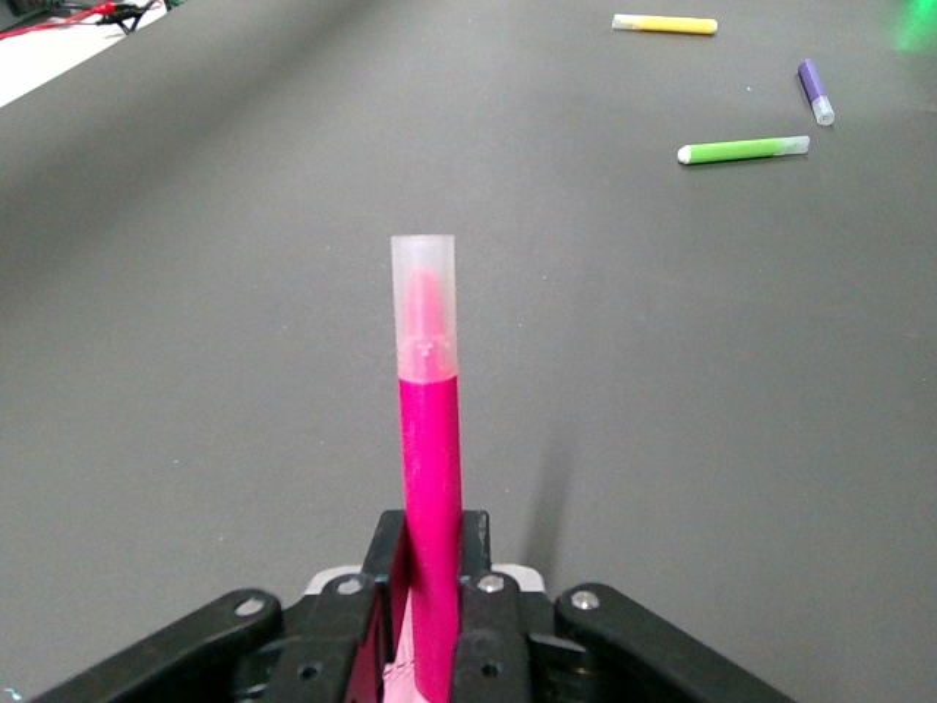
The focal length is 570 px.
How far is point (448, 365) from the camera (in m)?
0.13
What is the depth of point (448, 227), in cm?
43.5
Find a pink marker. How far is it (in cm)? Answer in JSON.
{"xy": [425, 257], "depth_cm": 12.8}
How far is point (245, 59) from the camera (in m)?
0.61
